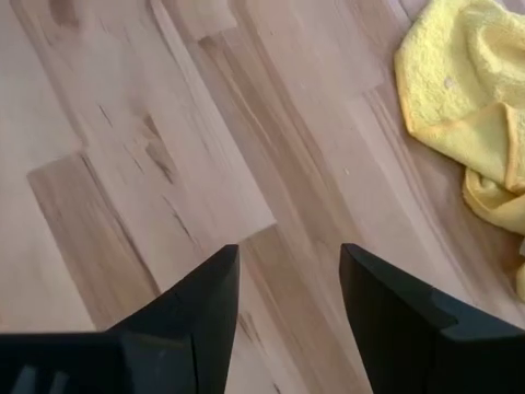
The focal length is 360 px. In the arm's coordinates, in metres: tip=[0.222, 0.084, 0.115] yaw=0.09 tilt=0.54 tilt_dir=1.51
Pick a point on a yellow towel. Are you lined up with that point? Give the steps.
Yellow towel: pixel (500, 142)
Spot straight below the gripper: (255, 259)
Error right in the picture: about 0.181 m
Error up in the picture: about 0.085 m
Picture right, in the arm's axes = (cos(yaw), sin(yaw)) = (cos(0.09), sin(0.09)) = (0.996, 0.090)
Picture up, in the arm's axes = (-sin(yaw), cos(yaw)) = (-0.090, 0.996)
Move = error right * picture right + error up * picture up = 0.181 * (0.996, 0.090) + 0.085 * (-0.090, 0.996) = (0.173, 0.101) m
Goal = tip + move = (0.222, 0.084) + (0.173, 0.101) = (0.395, 0.185) m
Length of the move = sqrt(0.173^2 + 0.101^2) = 0.200 m
Lined up (within 0.02 m)? 0.200 >= 0.02, so no
